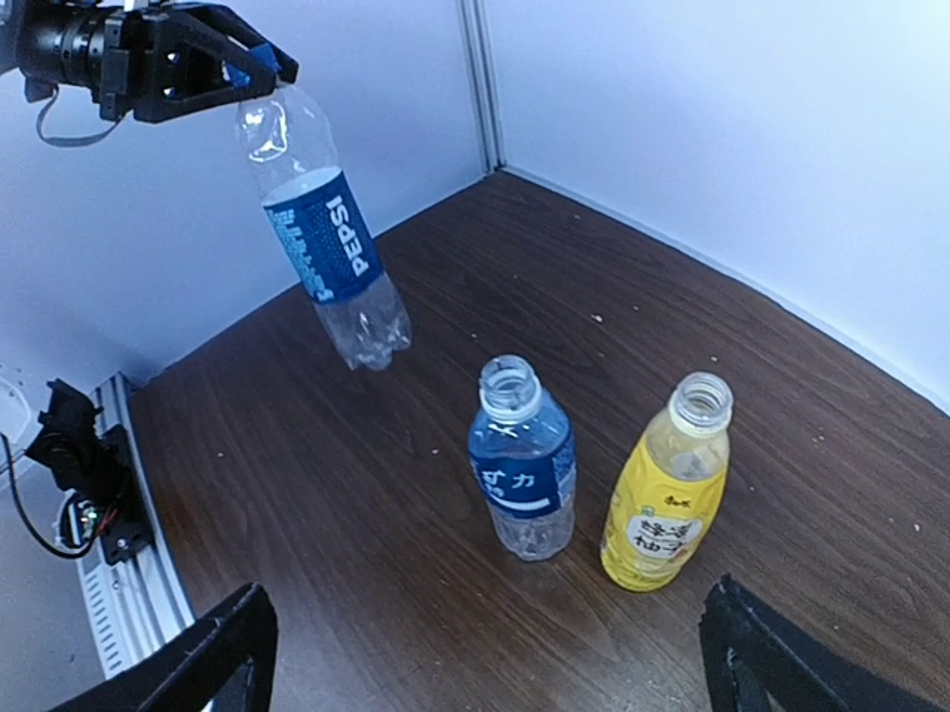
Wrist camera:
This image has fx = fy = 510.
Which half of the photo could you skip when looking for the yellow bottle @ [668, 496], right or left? left
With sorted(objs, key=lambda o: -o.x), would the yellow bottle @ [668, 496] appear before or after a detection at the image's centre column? before
